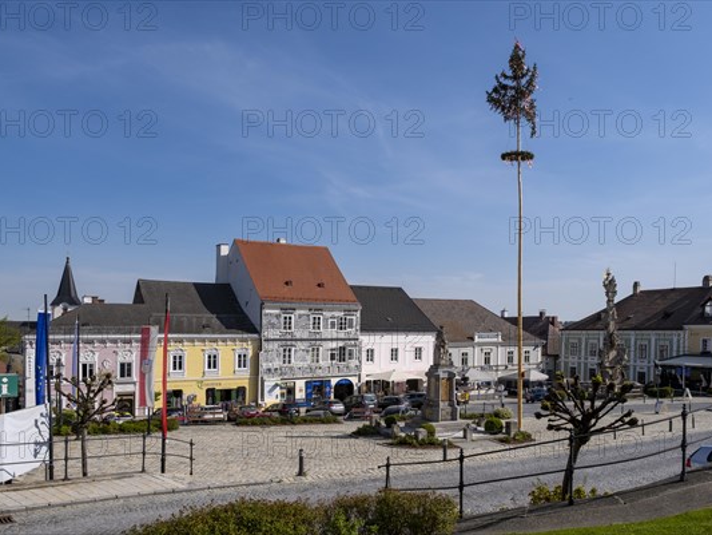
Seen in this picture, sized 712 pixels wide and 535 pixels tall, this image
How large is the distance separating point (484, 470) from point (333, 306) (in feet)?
99.2

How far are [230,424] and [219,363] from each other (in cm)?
1183

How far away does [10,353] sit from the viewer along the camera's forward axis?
66.3 m

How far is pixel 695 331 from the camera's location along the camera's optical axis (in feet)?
173

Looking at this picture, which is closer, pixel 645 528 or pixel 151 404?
pixel 645 528

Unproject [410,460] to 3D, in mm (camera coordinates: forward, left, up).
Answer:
(22371, -1734, -6111)

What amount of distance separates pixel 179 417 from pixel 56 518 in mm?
20240

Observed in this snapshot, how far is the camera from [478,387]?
5273 centimetres

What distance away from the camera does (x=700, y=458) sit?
1548cm

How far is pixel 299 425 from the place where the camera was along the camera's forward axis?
3229 cm

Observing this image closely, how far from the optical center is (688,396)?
40.8 meters

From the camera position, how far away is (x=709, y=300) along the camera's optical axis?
52295 mm

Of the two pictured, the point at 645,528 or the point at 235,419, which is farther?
the point at 235,419

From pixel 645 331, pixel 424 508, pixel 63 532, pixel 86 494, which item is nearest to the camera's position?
pixel 424 508

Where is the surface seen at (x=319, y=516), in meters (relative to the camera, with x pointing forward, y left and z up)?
(8.76, 0.45, -3.08)

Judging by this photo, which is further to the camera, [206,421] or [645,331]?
[645,331]

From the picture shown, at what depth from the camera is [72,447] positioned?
24.8 m

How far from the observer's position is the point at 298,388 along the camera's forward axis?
158ft

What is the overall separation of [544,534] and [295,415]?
2762cm

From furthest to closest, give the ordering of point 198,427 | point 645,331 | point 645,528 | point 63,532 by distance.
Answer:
point 645,331 → point 198,427 → point 63,532 → point 645,528

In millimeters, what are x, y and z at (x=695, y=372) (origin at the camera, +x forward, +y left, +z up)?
(50683, -24558, -7596)

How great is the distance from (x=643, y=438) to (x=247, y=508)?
68.6ft

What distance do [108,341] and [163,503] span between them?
27.5 meters
